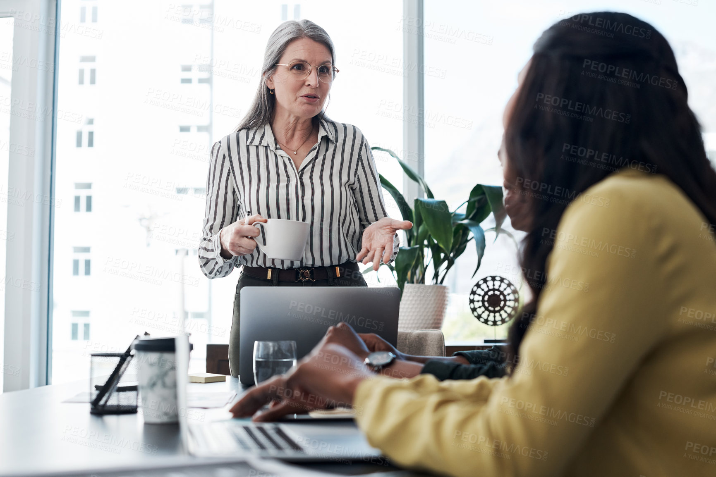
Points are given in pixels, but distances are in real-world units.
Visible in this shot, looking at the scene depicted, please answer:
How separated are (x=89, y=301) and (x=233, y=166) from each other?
1.80m

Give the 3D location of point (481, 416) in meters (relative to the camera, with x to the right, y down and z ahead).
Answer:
(0.13, 0.18, 0.60)

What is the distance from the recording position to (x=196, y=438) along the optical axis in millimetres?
751

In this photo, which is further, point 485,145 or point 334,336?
point 485,145

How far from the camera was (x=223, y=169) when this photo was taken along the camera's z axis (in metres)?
1.84

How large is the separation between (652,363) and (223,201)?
1423mm

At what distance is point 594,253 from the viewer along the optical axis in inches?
22.9

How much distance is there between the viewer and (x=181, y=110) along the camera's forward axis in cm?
309

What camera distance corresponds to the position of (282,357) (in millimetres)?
1034

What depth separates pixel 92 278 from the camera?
10.4ft

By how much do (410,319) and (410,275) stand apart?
24 cm

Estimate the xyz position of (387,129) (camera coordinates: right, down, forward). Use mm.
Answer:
(155, -572, 3084)

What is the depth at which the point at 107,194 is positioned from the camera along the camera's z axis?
3135 millimetres

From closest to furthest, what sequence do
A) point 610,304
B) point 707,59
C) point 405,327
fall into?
point 610,304 < point 405,327 < point 707,59

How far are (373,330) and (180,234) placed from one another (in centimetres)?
203

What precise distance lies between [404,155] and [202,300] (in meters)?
1.30

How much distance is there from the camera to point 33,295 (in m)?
3.13

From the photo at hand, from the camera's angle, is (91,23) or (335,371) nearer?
(335,371)

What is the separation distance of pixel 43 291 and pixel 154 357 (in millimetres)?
2669

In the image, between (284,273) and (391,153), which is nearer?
(284,273)

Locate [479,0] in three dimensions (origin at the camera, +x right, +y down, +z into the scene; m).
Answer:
(0.64, -1.25, 3.07)

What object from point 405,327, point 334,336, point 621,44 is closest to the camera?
point 621,44

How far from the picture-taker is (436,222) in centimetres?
236
